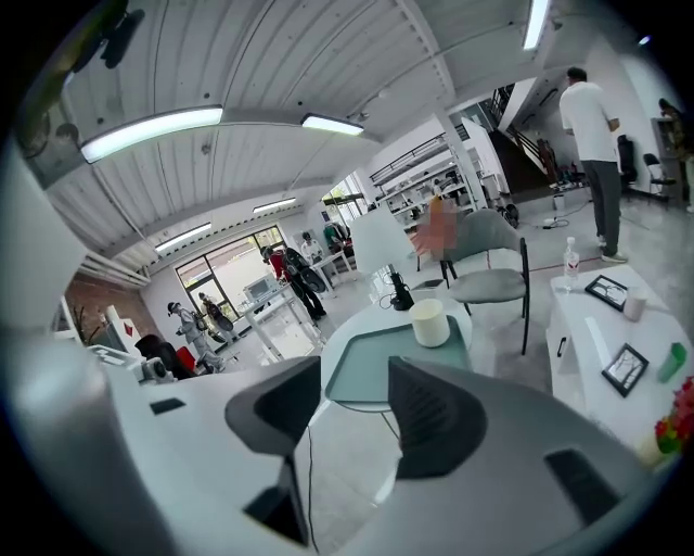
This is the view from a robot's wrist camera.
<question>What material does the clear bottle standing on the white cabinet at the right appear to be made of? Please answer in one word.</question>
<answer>Plastic</answer>
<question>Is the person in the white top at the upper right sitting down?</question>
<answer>No, the person is standing.</answer>
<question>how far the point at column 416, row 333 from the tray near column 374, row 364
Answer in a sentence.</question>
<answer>The direct distance between the point at column 416, row 333 and the tray near column 374, row 364 works out to 0.14 m.</answer>
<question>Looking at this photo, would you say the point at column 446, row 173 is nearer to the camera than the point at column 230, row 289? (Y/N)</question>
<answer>Y</answer>
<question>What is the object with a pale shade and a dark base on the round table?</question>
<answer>It is a table lamp.</answer>
